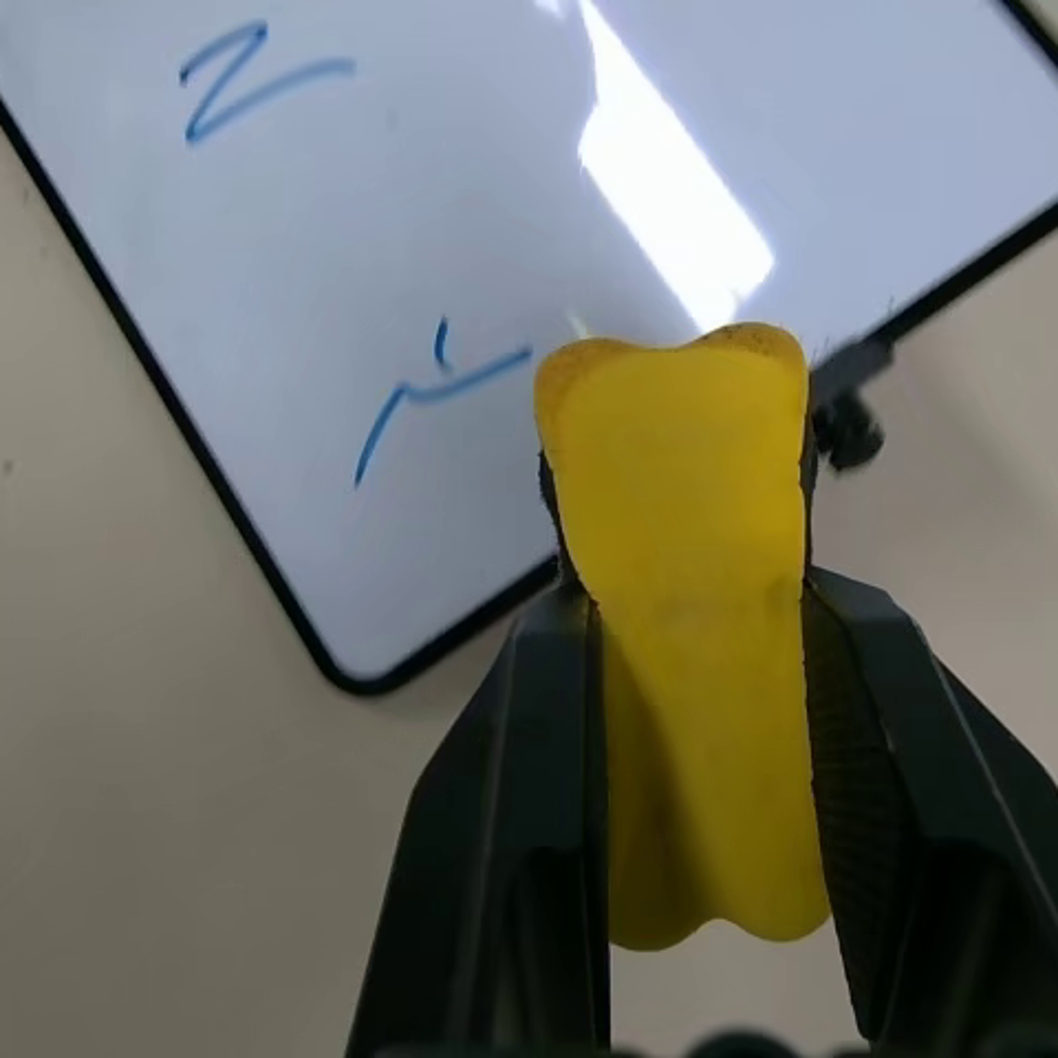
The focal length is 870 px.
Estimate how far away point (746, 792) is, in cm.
8.6
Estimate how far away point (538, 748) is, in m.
0.068
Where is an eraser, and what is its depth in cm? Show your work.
Location: (693, 642)
Edges: (668, 347), (707, 923)
Size in the image = sqrt((707 - 668)**2 + (923 - 347)**2) = 577 px
Physical size ~ 6.1 cm
Distance = focal length * physical size / size in the image = 870 * 6.1 / 577 = 9.2 cm
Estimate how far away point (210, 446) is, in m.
0.213
